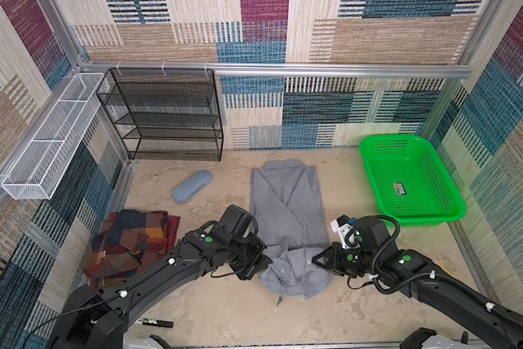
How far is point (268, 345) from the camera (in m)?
0.815
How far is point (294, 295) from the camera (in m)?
0.807
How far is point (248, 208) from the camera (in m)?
1.064
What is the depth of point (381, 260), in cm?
63.5
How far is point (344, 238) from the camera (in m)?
0.747
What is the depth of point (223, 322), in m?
0.831
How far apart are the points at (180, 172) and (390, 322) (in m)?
0.859
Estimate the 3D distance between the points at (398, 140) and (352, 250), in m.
0.620
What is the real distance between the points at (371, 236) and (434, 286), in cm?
14.5
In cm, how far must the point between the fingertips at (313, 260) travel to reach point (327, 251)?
6.2
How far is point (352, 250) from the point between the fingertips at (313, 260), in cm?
12.8
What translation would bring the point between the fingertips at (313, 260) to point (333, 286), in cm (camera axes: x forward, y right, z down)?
7.0, 7.2, 9.2
